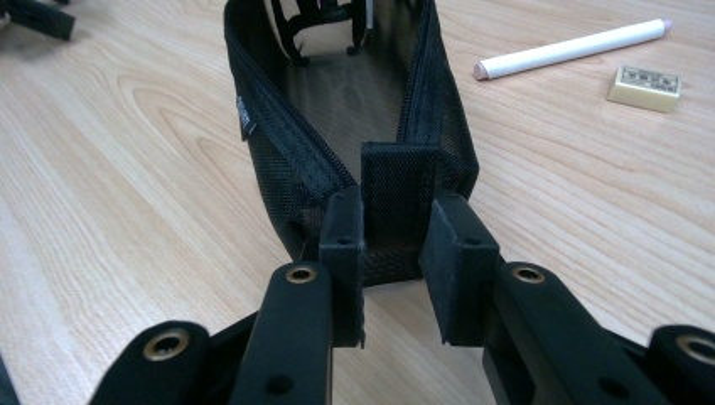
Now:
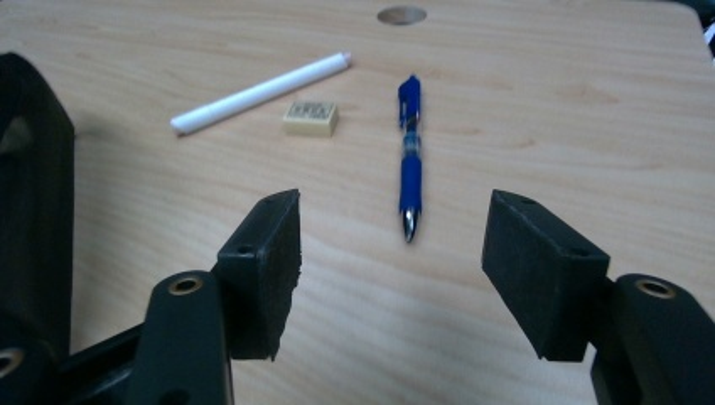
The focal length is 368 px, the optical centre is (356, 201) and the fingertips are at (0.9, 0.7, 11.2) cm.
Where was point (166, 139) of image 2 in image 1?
[465, 80]
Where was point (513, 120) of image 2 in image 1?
out of view
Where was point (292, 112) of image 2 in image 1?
[626, 77]
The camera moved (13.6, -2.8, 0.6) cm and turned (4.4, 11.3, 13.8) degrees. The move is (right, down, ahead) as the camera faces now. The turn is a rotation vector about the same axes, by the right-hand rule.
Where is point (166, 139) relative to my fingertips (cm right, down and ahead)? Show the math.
Match in image 1: (465, 80)
Lens distortion: small
Without the rotation = (465, 80) rotated by (-4.4, -11.3, -13.8) degrees = (362, 101)
Parallax in x = 362 - 166 = 196 px
Pixels from centre = 362 - 356 = 6 px
Depth = (focal length * move right - pixels from centre * move ahead) / parallax = (368 * 13.6 - 6 * 0.6) / 196 = (5004.8 - 3.6) / 196 = 5001.2 / 196 = 25.5 cm
Right of the camera ≈ -13.3 cm
Down from the camera ≈ -4.4 cm
From the fingertips = (right, down, depth) - fingertips = (-13.3, -4.4, 25.5) - (0.9, 0.7, 11.2) = (-14.2, -5.1, 14.3) cm
Between the fingers? no
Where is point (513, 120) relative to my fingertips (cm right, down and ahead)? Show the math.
Match in image 1: out of view, so can't triangulate
Estimated depth ≈ 23.7 cm
Right of the camera = (x - centre x) * depth / focal length = (513 - 356) * 23.7 / 368 = 10.1 cm
Down from the camera = (y - centre y) * depth / focal length = (120 - 201) * 23.7 / 368 = -5.2 cm
From the fingertips = (right, down, depth) - fingertips = (10.1, -5.2, 23.7) - (0.9, 0.7, 11.2) = (9.2, -5.9, 12.5) cm
Between the fingers? no
